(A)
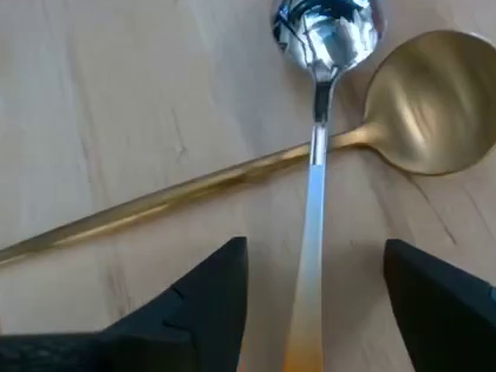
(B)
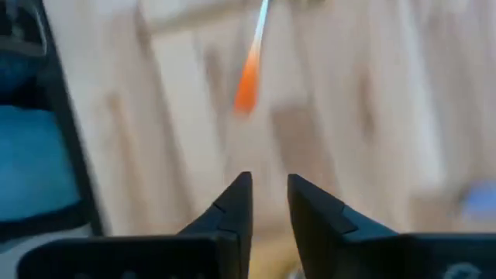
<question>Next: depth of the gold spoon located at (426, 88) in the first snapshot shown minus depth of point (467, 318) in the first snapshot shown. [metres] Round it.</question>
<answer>0.03 m</answer>
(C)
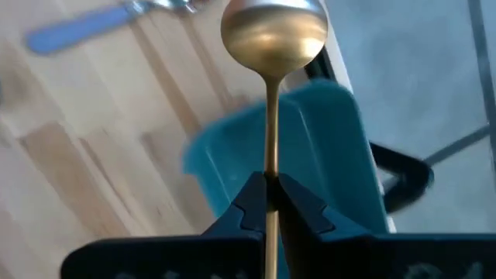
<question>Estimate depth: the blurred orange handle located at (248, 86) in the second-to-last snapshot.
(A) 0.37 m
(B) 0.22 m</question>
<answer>(B)</answer>
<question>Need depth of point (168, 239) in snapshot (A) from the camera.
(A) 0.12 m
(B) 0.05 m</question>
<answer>(A)</answer>
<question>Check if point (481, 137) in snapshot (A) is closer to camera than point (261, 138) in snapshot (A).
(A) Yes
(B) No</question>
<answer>(A)</answer>
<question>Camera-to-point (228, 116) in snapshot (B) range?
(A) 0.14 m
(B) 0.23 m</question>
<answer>(B)</answer>
